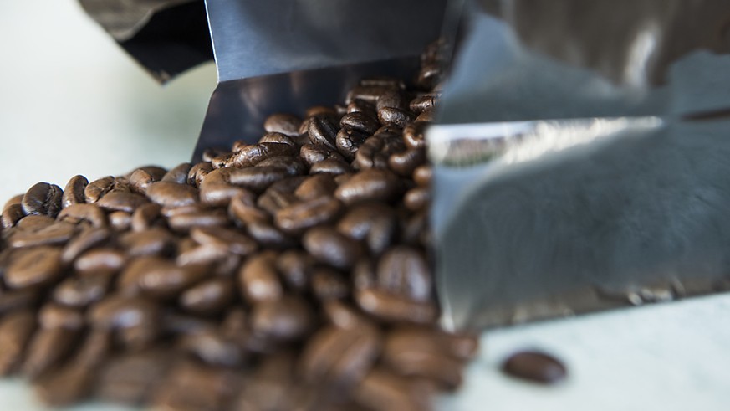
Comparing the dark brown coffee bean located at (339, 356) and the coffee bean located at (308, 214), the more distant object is the coffee bean.
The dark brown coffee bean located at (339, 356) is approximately 0.4 in in width.
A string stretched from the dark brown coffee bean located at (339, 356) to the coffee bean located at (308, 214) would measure 1.2 in.
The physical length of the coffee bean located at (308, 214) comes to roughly 0.4 in.
